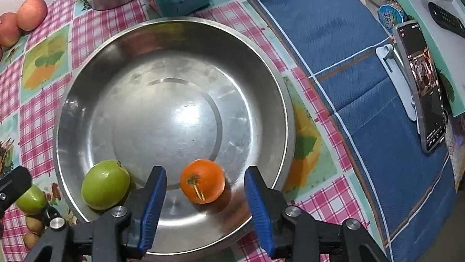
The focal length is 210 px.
<question>Looking at the picture, what's the actual width of the orange at [201, 181]? Measure in m. Roughly is fine. Return JSON.</question>
<answer>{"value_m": 0.03}</answer>
<question>Which one is more distant from the lens: the steel bowl or the green fruit at [105, 183]? Return JSON.</question>
<answer>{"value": "steel bowl"}</answer>
